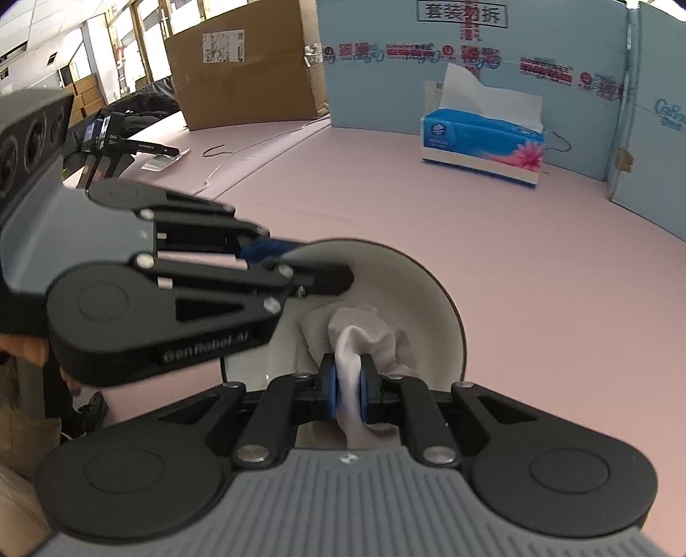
Q1. Estimate how far from the lens the bowl seen at (x=411, y=282) is.
(1) 15 millimeters
(2) 69 millimeters
(3) 33 millimeters
(4) 147 millimeters
A1. (4)

Q2. Quick one: depth of point (x=391, y=202)?
(1) 456 millimeters
(2) 326 millimeters
A2. (2)

Q3. Calculate the distance from point (x=204, y=93) to the bowl seen at (x=411, y=282).
(1) 210 millimeters
(2) 324 millimeters
(3) 767 millimeters
(4) 498 millimeters
A3. (3)

Q4. Find the distance between the cloth seen at (x=365, y=339) and the camera.
(1) 36 millimeters
(2) 136 millimeters
(3) 19 millimeters
(4) 70 millimeters
A4. (2)

